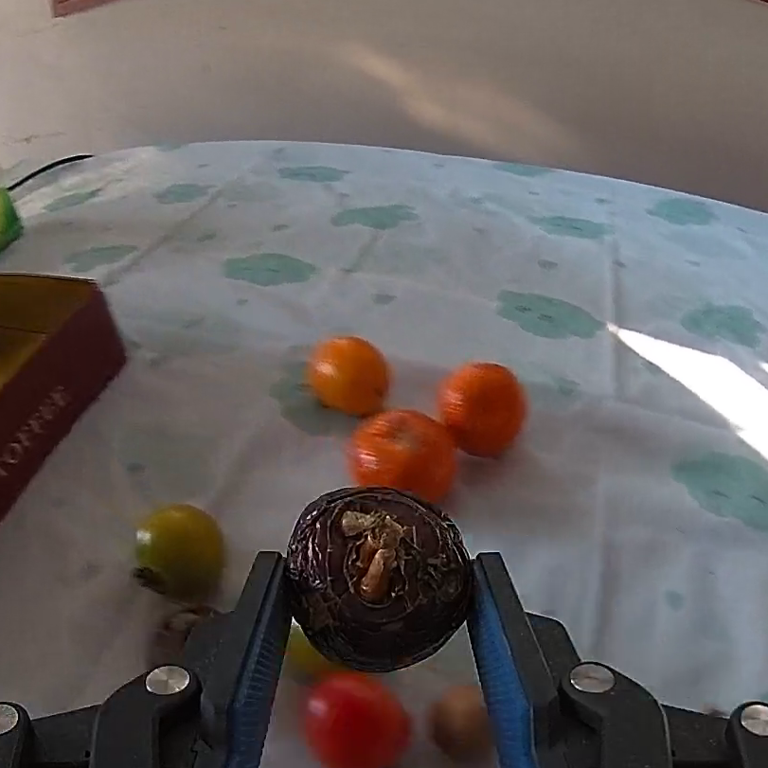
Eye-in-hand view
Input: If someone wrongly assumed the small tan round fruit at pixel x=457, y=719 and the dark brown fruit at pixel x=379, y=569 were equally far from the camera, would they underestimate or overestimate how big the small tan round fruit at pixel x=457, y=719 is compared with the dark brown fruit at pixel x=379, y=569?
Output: underestimate
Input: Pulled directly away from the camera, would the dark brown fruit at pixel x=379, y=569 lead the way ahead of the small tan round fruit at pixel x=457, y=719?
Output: no
